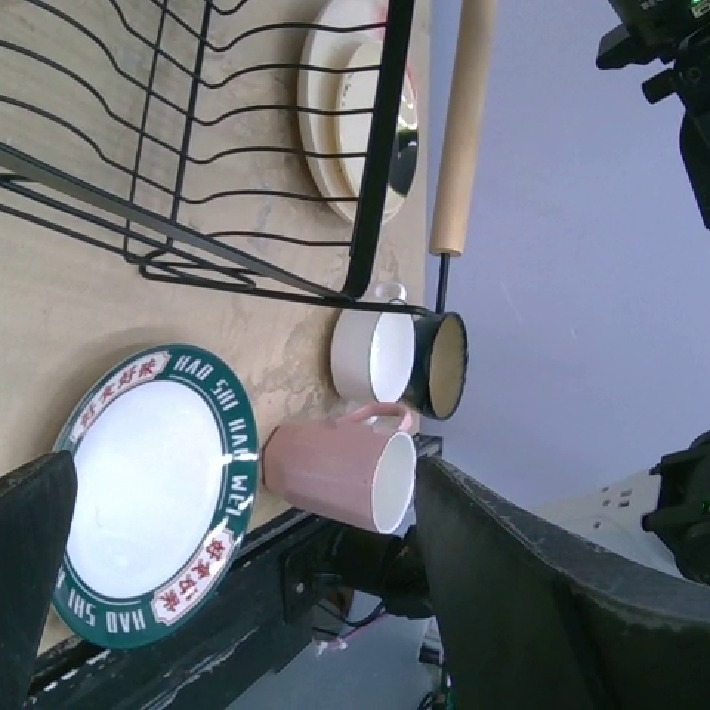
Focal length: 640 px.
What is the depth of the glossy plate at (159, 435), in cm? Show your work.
True size ≈ 19.6 cm
Edges: (154, 640), (157, 348)
Size in the image = √((157 − 154)² + (640 − 348)²) = 292 px
Distance = focal length × true size ÷ size in the image = 640 × 19.6 ÷ 292 = 43.0 cm
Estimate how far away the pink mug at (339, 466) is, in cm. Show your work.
True size ≈ 8.4 cm
Edges: (339, 417), (339, 521)
Size in the image = 521 − 417 = 104 px
Distance = focal length × true size ÷ size in the image = 640 × 8.4 ÷ 104 = 51.7 cm
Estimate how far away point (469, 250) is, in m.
0.834
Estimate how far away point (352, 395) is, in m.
0.608
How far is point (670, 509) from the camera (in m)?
0.391
